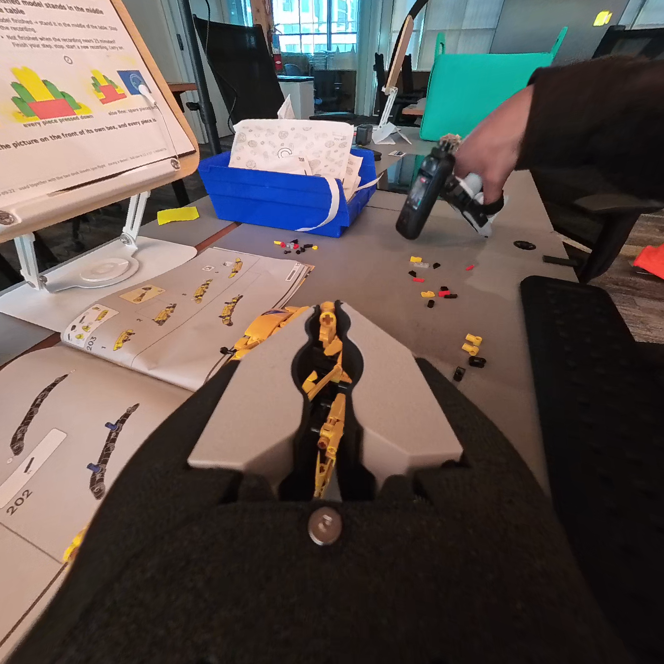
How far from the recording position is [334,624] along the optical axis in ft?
0.13

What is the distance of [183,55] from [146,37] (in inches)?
19.96

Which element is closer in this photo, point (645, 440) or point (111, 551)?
point (111, 551)

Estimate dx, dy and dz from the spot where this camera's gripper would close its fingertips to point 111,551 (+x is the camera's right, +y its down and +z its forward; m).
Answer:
(-0.039, 0.054, -0.103)

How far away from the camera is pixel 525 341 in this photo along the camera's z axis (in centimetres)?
31.9

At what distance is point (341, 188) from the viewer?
17.20 inches

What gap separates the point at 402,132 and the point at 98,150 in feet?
4.64

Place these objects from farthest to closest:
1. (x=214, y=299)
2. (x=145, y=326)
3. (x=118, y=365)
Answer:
(x=214, y=299) > (x=145, y=326) > (x=118, y=365)

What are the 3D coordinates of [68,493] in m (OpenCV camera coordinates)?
(-0.187, 0.115, 0.198)

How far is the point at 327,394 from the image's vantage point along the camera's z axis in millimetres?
222

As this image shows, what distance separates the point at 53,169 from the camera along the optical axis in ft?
0.89

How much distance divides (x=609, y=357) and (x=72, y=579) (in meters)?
0.39

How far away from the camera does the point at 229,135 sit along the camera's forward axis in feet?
15.44

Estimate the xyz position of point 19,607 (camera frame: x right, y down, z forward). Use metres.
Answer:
(-0.179, 0.158, 0.159)

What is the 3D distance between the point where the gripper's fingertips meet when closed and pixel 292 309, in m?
0.16

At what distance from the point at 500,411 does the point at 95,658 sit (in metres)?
0.29

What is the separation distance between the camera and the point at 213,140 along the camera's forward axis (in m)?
0.65

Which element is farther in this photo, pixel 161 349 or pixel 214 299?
pixel 214 299

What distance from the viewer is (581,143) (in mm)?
315

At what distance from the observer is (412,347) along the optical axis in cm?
31.2

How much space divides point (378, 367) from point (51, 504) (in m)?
0.26

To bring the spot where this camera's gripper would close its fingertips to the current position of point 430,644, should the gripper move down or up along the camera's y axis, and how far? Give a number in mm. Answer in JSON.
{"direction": "down", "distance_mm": 57}

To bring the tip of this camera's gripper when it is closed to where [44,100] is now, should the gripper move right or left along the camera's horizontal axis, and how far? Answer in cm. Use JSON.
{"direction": "left", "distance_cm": 27.9}

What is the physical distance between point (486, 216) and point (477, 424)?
459mm

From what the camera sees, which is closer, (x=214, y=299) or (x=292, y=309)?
(x=292, y=309)

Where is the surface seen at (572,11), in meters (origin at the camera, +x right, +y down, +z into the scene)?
(3.579, -4.766, 4.140)

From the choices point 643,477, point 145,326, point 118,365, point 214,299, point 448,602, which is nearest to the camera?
point 448,602
